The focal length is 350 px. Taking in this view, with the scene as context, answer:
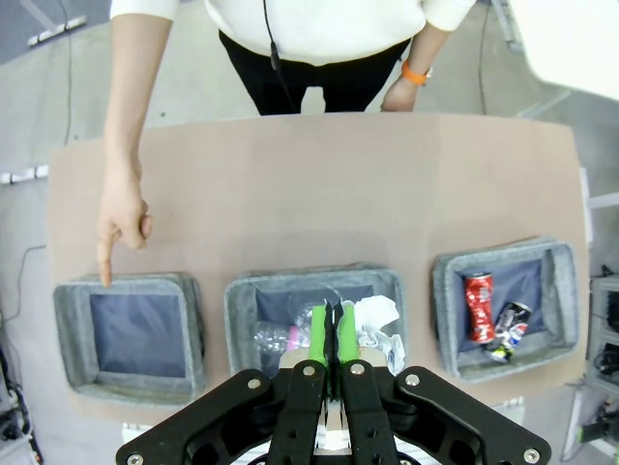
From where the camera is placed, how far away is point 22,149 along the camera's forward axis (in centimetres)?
149.3

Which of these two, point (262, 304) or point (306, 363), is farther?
point (262, 304)

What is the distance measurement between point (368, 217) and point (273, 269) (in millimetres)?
194

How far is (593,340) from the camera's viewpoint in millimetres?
1343

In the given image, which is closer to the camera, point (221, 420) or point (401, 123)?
point (221, 420)

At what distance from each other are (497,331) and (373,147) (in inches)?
16.37

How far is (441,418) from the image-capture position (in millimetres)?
88

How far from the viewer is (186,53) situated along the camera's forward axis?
151.8cm

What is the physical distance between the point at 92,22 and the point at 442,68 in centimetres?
203.7

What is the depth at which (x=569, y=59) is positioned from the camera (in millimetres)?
655

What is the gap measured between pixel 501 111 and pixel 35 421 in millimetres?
3200

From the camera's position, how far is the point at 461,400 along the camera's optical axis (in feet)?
0.30

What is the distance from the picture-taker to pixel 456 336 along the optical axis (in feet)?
1.99

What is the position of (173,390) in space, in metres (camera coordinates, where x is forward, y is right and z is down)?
(0.589, -0.265, 0.289)

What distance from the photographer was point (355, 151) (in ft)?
2.05

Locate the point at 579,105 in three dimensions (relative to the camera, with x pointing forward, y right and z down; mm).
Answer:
(1542, 1584, -790)

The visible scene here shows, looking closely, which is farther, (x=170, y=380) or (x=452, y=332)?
(x=170, y=380)

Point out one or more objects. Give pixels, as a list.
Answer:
- crumpled white paper wad [379,324]
